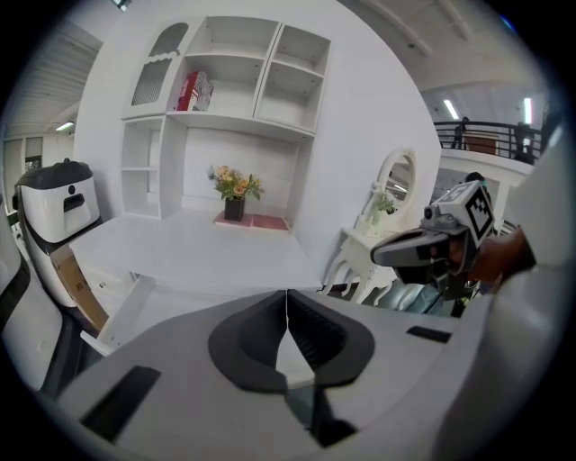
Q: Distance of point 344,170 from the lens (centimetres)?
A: That's 89.7 centimetres.
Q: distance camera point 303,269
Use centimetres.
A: Somewhere near 47.3 centimetres.
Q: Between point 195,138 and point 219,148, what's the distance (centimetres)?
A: Close to 16.4 centimetres.
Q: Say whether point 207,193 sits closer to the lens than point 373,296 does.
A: yes
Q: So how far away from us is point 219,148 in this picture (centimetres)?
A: I'd estimate 68.8 centimetres.
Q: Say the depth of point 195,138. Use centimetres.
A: I'd estimate 63.1 centimetres.
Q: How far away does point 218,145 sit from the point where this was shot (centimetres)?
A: 68.1 centimetres, roughly.
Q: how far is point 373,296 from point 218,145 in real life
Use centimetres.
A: Around 199.8 centimetres.
